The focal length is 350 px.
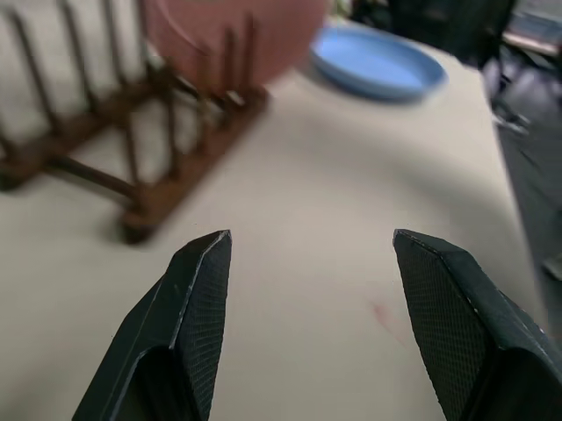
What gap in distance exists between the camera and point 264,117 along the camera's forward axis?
0.353 meters

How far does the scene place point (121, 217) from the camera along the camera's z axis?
0.749ft

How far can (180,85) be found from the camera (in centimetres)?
35.9

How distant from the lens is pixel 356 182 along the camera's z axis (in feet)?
0.990

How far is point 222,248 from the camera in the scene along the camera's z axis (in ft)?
0.317

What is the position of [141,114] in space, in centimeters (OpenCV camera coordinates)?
(-13.0, -9.1, 31.7)

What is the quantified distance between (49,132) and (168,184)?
0.110 m

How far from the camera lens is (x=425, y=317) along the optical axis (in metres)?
0.084

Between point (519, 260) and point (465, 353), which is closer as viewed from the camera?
point (465, 353)

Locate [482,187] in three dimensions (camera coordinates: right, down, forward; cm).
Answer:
(19.7, -2.4, 33.6)

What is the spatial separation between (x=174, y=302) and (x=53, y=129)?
0.258 m

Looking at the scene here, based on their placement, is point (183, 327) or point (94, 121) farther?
point (94, 121)

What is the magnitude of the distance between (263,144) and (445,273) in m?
0.263

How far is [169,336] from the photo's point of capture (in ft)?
0.197

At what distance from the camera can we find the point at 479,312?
6.3 centimetres

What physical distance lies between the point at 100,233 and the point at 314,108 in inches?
10.28

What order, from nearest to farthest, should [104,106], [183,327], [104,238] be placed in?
[183,327], [104,238], [104,106]

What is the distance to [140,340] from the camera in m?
0.060

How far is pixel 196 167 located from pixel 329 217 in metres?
0.108

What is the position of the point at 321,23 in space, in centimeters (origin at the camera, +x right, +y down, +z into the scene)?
(3.6, -17.2, 31.0)

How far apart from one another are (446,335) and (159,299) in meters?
0.060

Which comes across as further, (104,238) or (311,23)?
(311,23)

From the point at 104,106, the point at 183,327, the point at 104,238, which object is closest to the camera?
the point at 183,327
